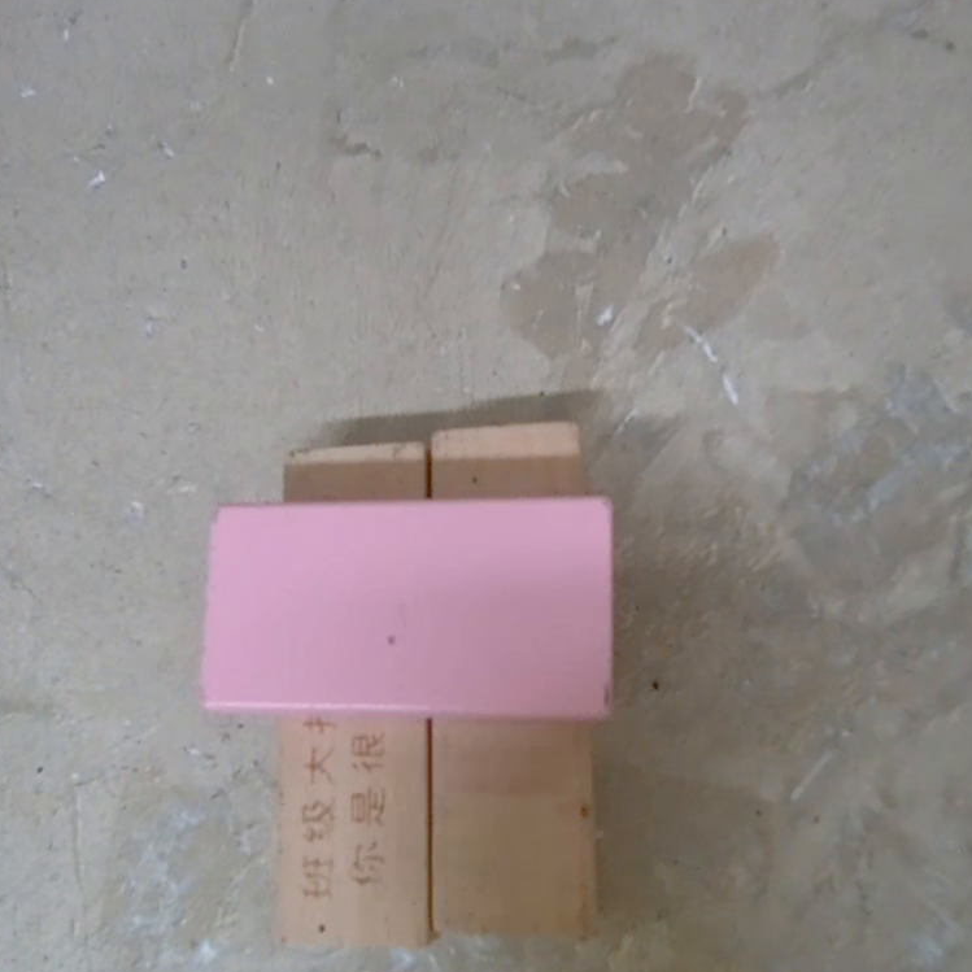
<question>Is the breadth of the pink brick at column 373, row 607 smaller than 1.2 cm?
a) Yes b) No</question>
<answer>b)</answer>
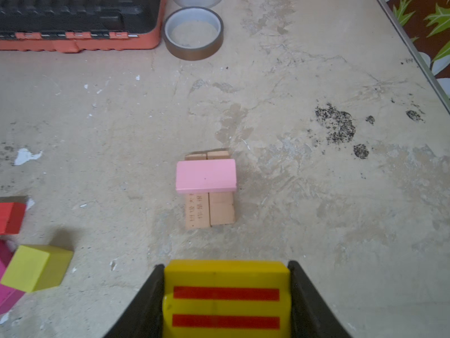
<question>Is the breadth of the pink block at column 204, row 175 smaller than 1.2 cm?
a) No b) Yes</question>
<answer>a)</answer>
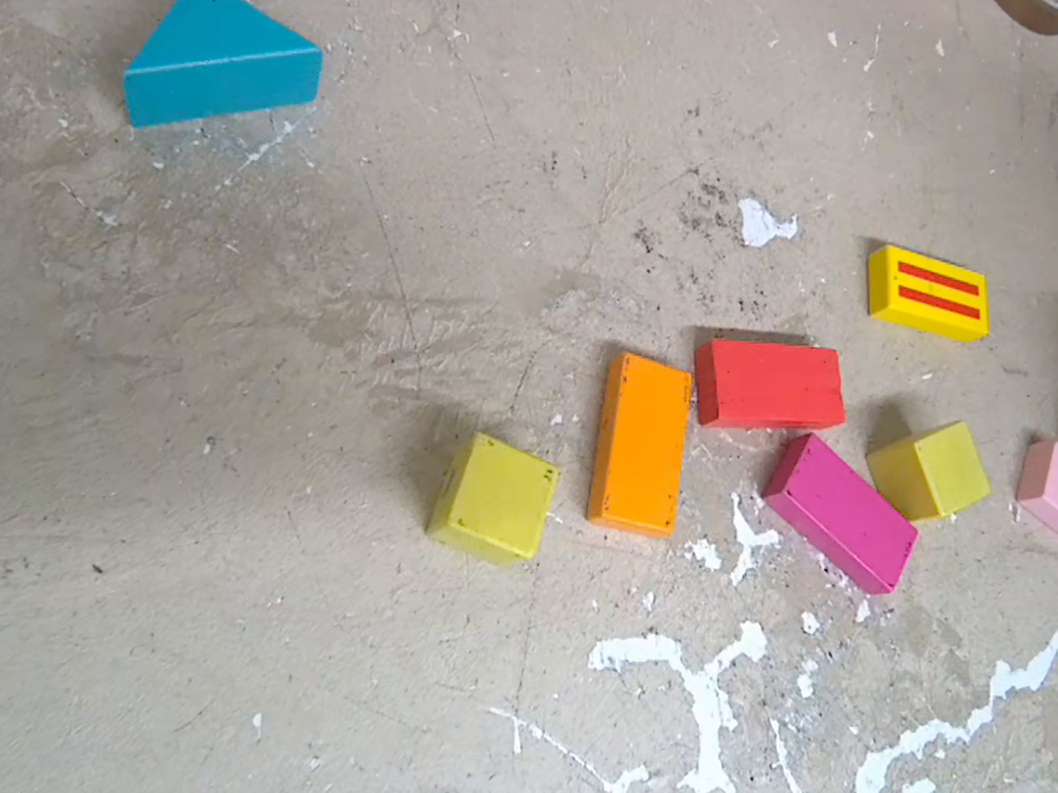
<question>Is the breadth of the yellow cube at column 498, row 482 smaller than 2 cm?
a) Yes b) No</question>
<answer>b)</answer>
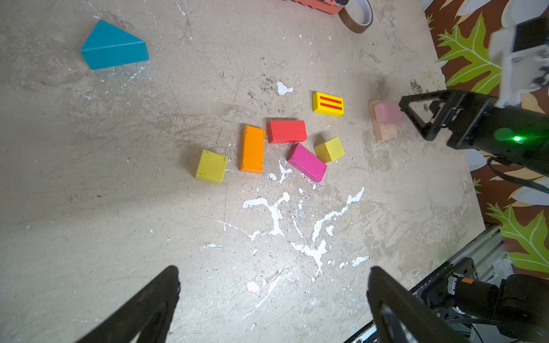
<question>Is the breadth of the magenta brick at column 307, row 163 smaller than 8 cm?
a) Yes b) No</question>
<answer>a)</answer>
